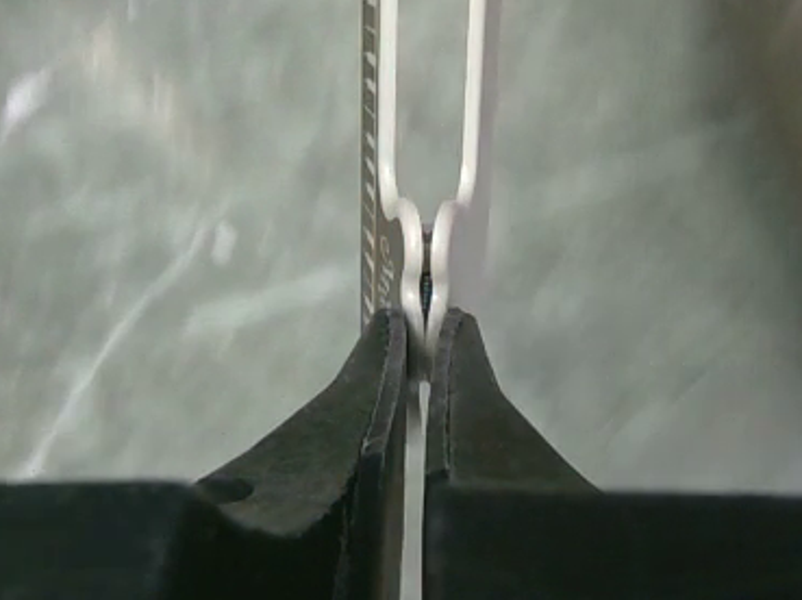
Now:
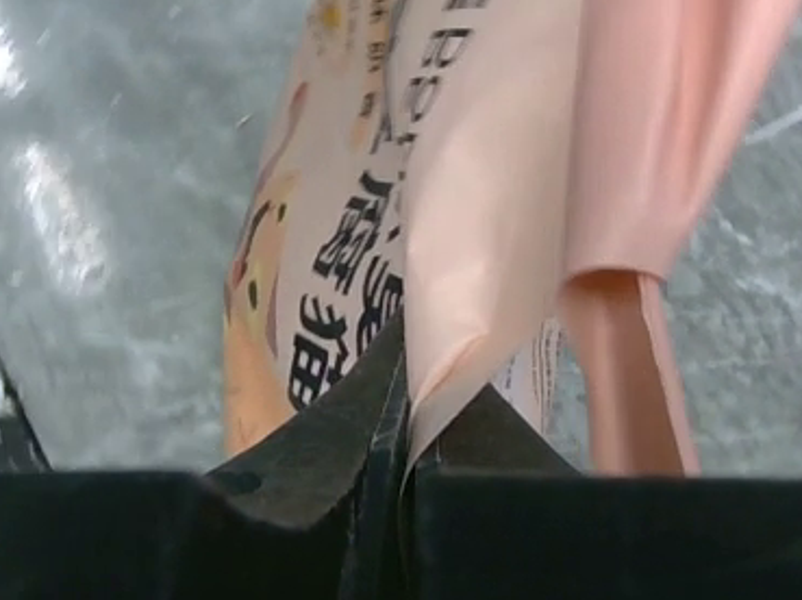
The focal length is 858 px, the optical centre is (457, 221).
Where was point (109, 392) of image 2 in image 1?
out of view
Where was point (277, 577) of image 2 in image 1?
on the gripper
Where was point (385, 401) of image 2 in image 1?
on the gripper
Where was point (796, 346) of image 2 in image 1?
out of view
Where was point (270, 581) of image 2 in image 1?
on the gripper
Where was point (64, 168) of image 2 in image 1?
out of view
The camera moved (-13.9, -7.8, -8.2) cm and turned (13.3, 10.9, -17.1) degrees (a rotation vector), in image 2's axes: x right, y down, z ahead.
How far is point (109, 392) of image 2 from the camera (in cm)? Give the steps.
In image 1: out of view, so can't triangulate
Estimated depth ≈ 34.3 cm
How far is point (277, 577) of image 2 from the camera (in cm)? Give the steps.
In image 1: it moves with the camera, so can't triangulate
Estimated depth ≈ 4.5 cm
